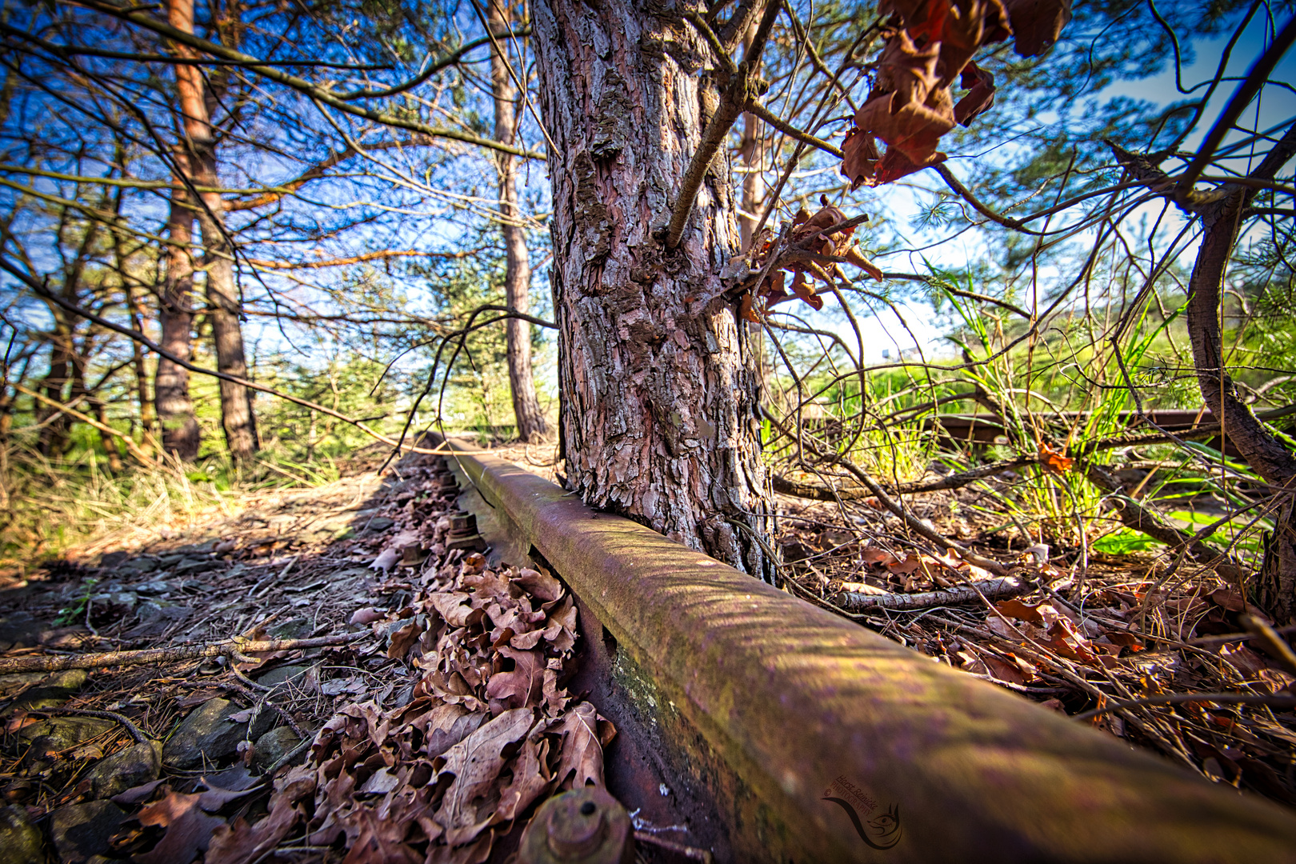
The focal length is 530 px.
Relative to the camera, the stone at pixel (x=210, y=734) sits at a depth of 0.392m.
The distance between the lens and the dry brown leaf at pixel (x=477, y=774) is 0.287m.
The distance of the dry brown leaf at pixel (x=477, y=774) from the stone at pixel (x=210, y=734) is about 0.257m.
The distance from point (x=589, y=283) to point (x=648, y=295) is 0.051m.
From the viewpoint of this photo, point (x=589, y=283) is 0.426m away.
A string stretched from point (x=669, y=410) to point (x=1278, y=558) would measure 0.432m.
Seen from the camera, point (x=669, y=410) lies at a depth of 0.411m.
